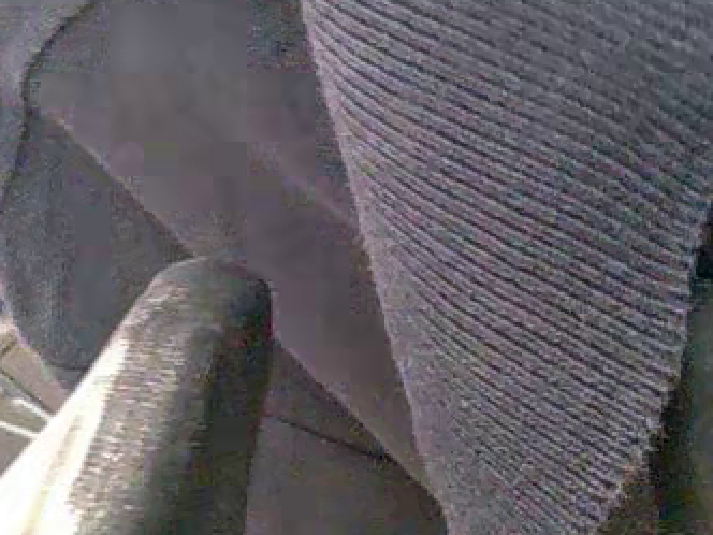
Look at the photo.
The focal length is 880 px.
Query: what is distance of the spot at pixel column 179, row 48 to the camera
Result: ~12.1 centimeters
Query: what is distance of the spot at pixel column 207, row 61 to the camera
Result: ~11.9 centimeters
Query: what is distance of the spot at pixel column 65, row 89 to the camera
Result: ~13.6 centimeters
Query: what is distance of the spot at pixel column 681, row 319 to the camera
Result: ~7.6 centimeters
